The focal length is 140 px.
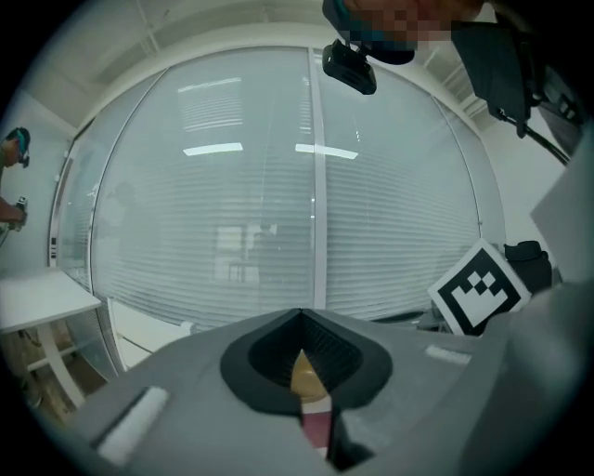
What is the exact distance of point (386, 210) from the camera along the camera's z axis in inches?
16.22

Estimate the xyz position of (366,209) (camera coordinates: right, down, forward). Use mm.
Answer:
(212, -89, 404)

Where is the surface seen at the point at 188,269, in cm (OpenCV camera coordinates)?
(-30.6, 8.7, 33.2)

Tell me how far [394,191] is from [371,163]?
0.128 meters

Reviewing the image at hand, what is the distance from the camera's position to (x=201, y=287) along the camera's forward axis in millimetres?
334

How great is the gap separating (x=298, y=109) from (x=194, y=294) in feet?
2.301

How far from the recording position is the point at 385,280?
394 millimetres

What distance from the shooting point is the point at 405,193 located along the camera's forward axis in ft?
1.399

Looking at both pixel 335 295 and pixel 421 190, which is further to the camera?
pixel 421 190

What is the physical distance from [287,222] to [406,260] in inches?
16.45

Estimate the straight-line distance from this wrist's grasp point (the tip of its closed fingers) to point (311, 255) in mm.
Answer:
263

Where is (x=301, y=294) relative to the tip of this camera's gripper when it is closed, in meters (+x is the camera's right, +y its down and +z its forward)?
(0.002, 0.098, 0.252)

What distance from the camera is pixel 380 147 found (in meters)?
0.432

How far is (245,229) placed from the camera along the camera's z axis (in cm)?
35.9

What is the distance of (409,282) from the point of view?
403 millimetres

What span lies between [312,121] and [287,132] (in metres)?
0.108

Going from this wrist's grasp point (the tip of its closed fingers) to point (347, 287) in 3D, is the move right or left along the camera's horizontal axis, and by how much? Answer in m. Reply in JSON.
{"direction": "right", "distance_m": 0.136}

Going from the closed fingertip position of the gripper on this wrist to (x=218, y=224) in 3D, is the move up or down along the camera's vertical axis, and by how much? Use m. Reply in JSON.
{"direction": "up", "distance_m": 0.091}

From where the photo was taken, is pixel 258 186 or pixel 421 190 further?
pixel 421 190

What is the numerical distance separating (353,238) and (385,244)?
12.0 centimetres

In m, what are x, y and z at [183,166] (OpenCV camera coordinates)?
(-0.367, -0.230, 0.347)

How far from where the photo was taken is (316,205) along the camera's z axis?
0.376m

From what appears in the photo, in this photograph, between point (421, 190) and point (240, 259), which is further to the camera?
point (421, 190)

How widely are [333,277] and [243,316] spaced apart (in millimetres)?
273

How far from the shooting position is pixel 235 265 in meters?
0.349
